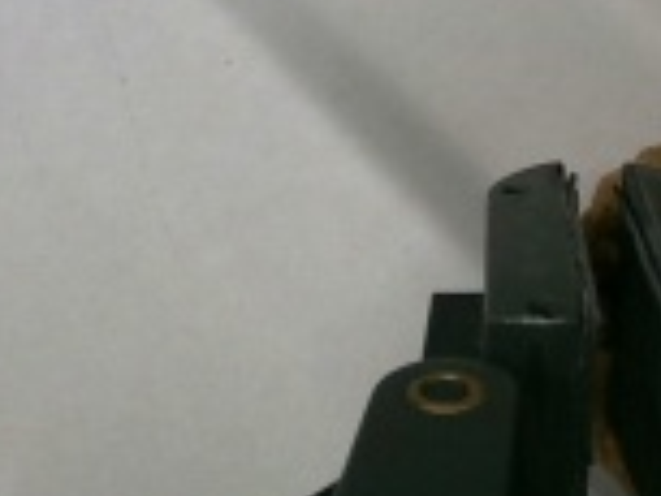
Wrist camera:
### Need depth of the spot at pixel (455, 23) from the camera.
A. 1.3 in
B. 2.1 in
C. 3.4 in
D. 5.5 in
D

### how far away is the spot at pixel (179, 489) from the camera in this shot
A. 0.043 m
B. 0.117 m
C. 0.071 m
B

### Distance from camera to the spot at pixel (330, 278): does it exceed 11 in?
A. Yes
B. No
B

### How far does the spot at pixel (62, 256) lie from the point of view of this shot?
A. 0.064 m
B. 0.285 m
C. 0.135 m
C

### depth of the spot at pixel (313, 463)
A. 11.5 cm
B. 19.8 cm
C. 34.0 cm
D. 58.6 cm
A

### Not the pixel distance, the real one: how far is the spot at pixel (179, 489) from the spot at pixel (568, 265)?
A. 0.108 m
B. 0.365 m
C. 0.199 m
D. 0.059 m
D

